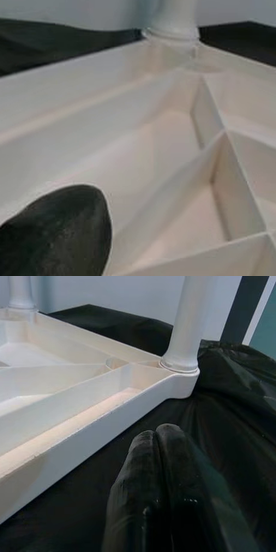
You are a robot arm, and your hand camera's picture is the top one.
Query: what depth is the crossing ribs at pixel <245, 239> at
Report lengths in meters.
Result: 0.168
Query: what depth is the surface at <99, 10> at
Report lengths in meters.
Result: 0.556
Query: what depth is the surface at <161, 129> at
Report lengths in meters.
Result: 0.321
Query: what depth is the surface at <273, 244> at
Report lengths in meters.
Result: 0.170
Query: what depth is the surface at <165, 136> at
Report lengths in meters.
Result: 0.311
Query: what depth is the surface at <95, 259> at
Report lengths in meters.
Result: 0.096
